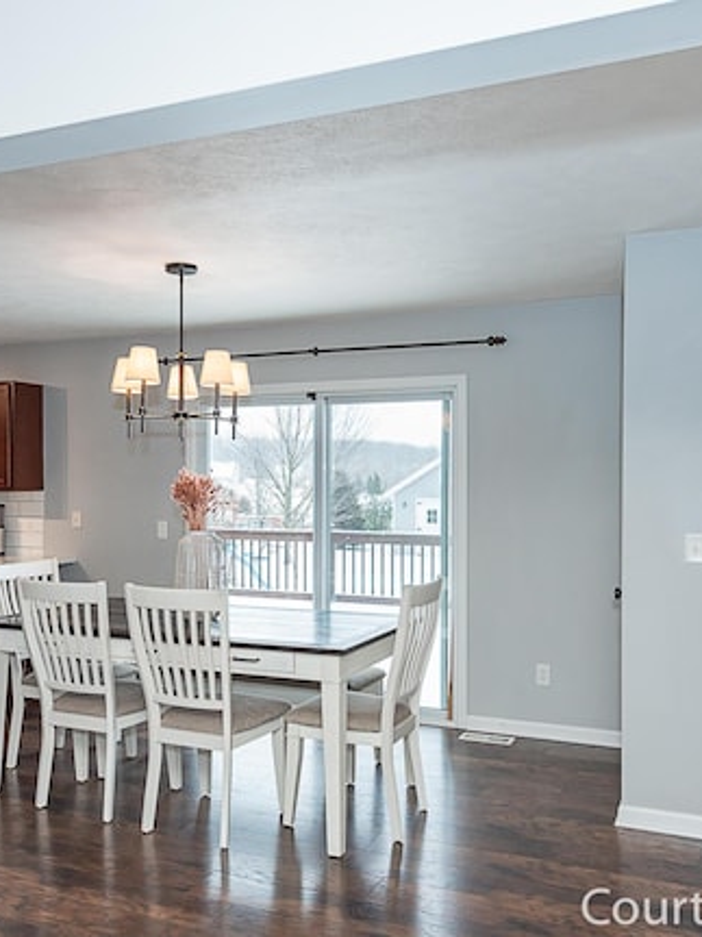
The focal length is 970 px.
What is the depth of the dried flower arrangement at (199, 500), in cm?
444.9
